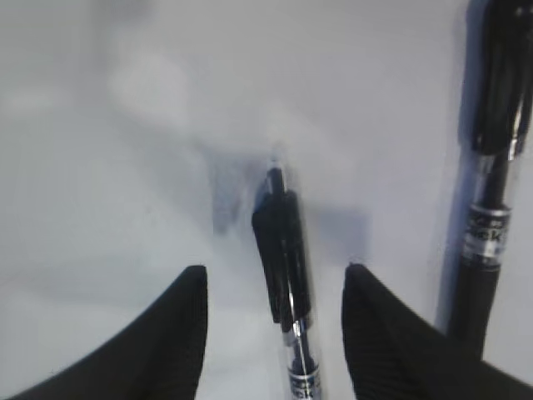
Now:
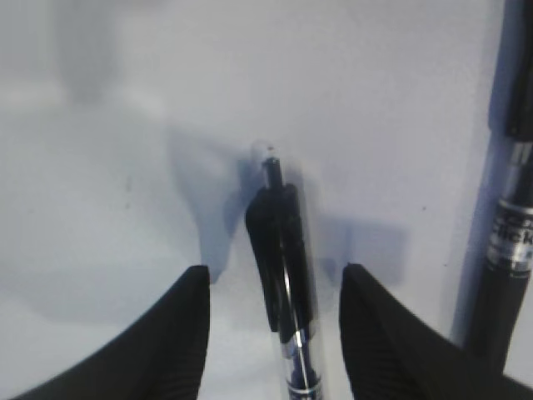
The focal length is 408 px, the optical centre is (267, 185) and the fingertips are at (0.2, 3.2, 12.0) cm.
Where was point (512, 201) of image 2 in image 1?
[481, 205]
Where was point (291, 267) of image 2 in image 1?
[291, 263]
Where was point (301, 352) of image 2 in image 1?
[300, 340]
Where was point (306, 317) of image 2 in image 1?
[305, 308]
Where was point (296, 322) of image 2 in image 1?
[296, 312]
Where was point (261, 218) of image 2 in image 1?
[265, 220]
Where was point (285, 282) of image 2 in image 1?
[286, 277]
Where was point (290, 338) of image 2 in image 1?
[290, 328]
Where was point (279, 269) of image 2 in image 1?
[281, 266]
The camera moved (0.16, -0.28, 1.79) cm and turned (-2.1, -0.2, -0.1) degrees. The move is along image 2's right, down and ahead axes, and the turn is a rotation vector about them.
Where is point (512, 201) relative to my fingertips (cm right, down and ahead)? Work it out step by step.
Same point in image 1: (481, 205)
Lens distortion: small
Corrected for the turn = (481, 205) rotated by (2.1, 0.2, 0.1) degrees = (483, 190)
Shift in x = 483 - 512 = -29 px
Pixels from centre = 483 - 267 = 216 px
Depth = (focal length · move right - pixels from centre · move ahead) / shift = (408 · 0.16 - 216 · 1.79) / (-29) = (65.28 - 386.64) / (-29) = -321.36 / (-29) = 11.1 cm
Right of the camera = (x - centre x) · depth / focal length = (512 - 267) · 11.1 / 408 = 6.7 cm
Down from the camera = (y - centre y) · depth / focal length = (201 - 185) · 11.1 / 408 = 0.4 cm
Offset = (right, down, depth) - fingertips = (6.7, 0.4, 11.1) - (0.2, 3.2, 12.0) = (6.5, -2.8, -0.9) cm
If I closed now, would that point be between the fingertips? no
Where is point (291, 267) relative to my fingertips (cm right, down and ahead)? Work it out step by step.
Same point in image 1: (291, 263)
Lens distortion: small
Corrected for the turn = (291, 263) rotated by (2.1, 0.2, 0.1) degrees = (292, 248)
Shift in y = 248 - 267 = -19 px
Pixels from centre = 248 - 185 = 63 px
Depth = (focal length · move down - pixels from centre · move ahead) / shift = (408 · (-0.28) - 63 · 1.79) / (-19) = (-114.24 - 112.77) / (-19) = -227.01 / (-19) = 11.9 cm
Right of the camera = (x - centre x) · depth / focal length = (291 - 267) · 11.9 / 408 = 0.7 cm
Down from the camera = (y - centre y) · depth / focal length = (267 - 185) · 11.9 / 408 = 2.4 cm
Offset = (right, down, depth) - fingertips = (0.7, 2.4, 11.9) - (0.2, 3.2, 12.0) = (0.5, -0.8, -0.1) cm
If I closed now, would that point be between the fingertips? yes
